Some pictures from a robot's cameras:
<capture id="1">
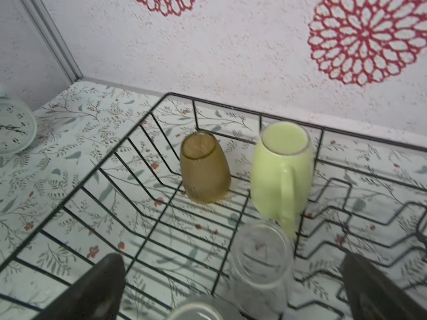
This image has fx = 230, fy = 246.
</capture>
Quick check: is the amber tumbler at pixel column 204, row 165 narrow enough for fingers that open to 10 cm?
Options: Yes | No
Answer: Yes
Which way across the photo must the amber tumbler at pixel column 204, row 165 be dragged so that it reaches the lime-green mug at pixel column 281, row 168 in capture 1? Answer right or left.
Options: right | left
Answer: right
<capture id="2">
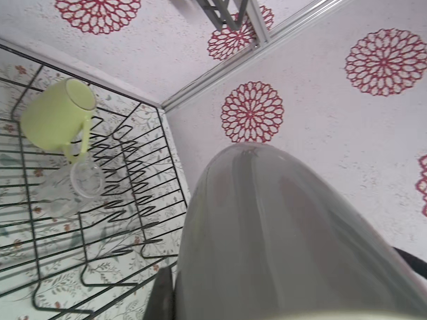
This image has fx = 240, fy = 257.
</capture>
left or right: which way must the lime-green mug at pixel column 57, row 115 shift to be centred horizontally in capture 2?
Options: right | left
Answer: right
